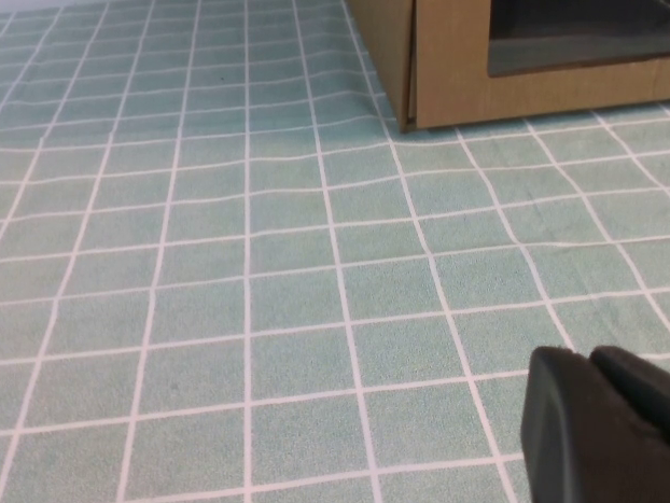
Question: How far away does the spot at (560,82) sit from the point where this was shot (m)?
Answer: 0.423 m.

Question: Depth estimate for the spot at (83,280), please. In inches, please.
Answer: 13.4 in.

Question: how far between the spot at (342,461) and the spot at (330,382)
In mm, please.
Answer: 38 mm.

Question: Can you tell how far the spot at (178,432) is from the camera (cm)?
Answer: 26.6 cm.

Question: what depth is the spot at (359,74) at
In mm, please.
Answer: 510 mm.

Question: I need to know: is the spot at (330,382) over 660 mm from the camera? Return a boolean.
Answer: False

